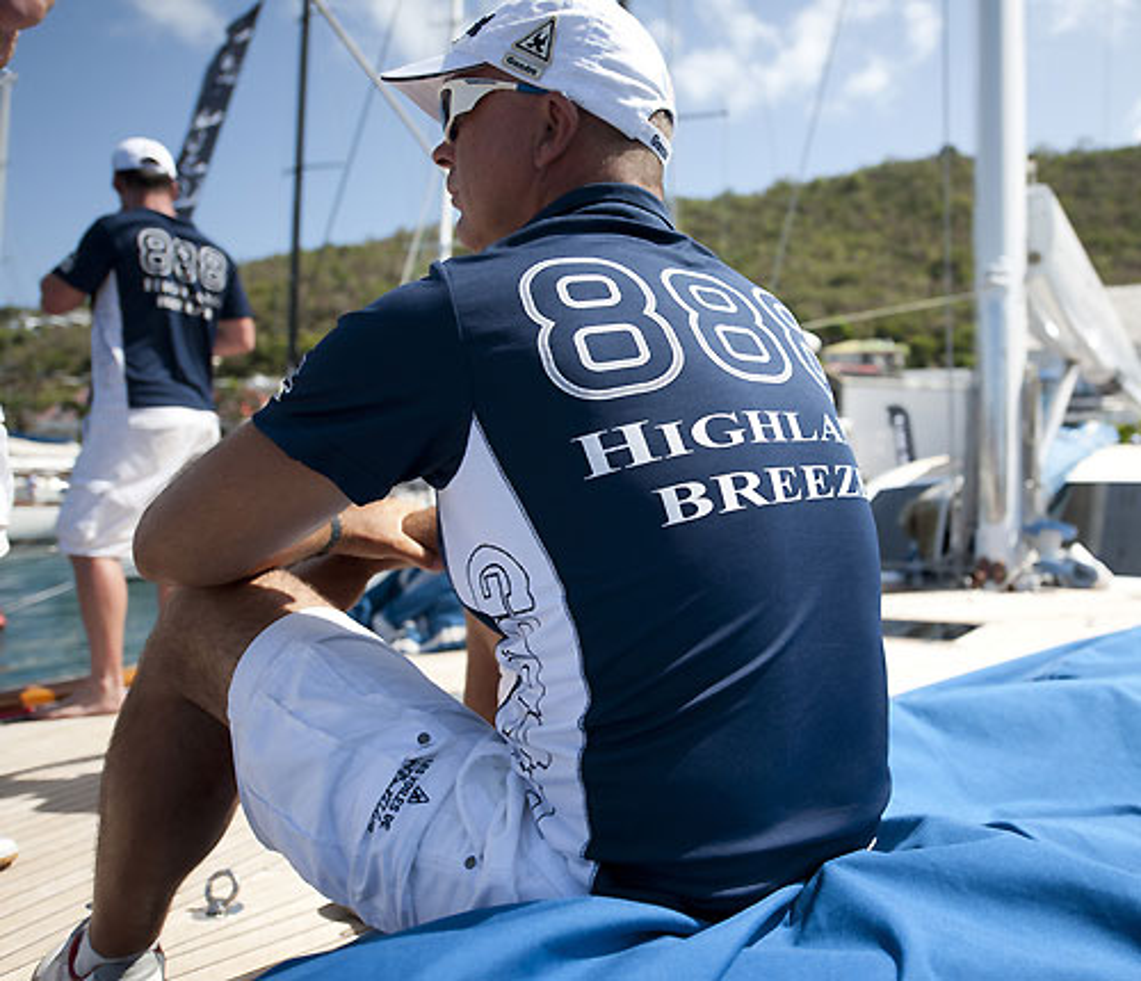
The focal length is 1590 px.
Question: What's the difference between how far the standing man at 140,384 is and how far the spot at pixel 624,138 is from the camera? I need it in feet.
Answer: 7.1 ft

Question: Depth check: which is nearer the camera, the spot at pixel 795,769 or the spot at pixel 149,306?
Answer: the spot at pixel 795,769

Question: Where along the depth axis is the spot at pixel 480,201, counting from the camera? I need it in feet.
Answer: 7.5 ft

Question: distance from the standing man at 140,384 to the spot at pixel 624,138? I need it in feet.
Answer: 8.2 ft

